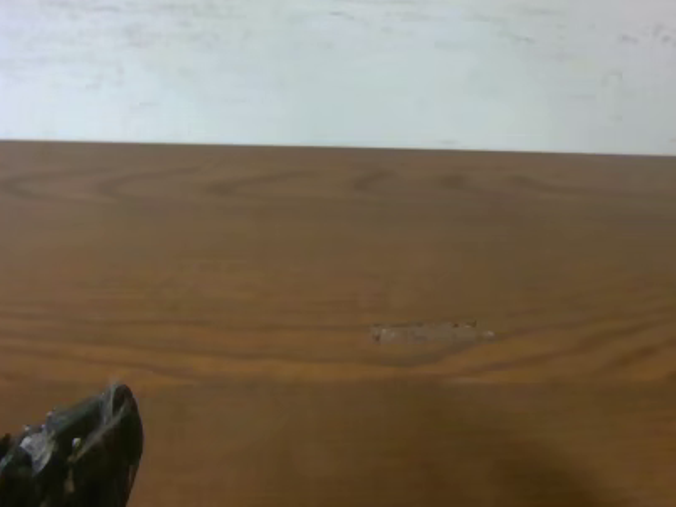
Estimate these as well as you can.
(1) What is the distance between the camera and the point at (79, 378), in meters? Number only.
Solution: 0.337
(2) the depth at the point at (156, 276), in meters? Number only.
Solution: 0.419
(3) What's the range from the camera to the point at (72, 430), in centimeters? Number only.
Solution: 8.4
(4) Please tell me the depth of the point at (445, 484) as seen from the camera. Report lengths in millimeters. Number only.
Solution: 269
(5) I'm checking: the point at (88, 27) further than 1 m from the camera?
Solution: No
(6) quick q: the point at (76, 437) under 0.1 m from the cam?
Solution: Yes
